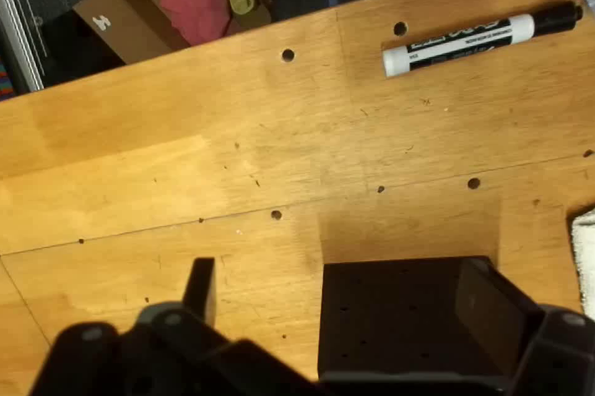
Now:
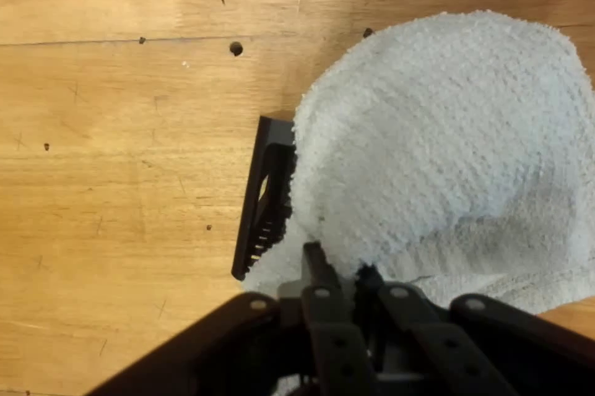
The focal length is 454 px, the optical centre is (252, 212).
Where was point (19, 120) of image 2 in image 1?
[121, 285]
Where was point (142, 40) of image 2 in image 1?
[201, 220]
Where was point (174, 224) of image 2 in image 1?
[257, 337]
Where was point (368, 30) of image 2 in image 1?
[381, 187]
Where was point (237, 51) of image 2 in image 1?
[278, 217]
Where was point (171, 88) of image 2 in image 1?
[231, 248]
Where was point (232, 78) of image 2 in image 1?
[278, 236]
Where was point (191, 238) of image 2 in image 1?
[272, 345]
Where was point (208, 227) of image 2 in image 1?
[284, 336]
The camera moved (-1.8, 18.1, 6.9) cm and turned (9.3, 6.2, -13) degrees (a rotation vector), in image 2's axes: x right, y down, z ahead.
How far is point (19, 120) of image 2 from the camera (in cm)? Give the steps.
Same point in image 1: (121, 285)
Lens distortion: small
Corrected for the turn = (121, 285) rotated by (-9.3, -6.2, 13) degrees = (37, 327)
Parallax in y = 327 − 120 = 207 px
Pixels from centre = 327 − 212 = 115 px
Depth = (focal length × move down − pixels from centre × move ahead) / parallax = (454 × 18.1 − 115 × 6.9) / 207 = (8217.4 − 793.5) / 207 = 7423.9 / 207 = 35.9 cm
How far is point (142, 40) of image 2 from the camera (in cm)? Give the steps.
Same point in image 1: (201, 220)
Lens distortion: small
Corrected for the turn = (201, 220) rotated by (-9.3, -6.2, 13) degrees = (141, 277)
Parallax in y = 277 − 40 = 237 px
Pixels from centre = 277 − 212 = 65 px
Depth = (focal length × move down − pixels from centre × move ahead) / parallax = (454 × 18.1 − 65 × 6.9) / 237 = (8217.4 − 448.5) / 237 = 7768.9 / 237 = 32.8 cm
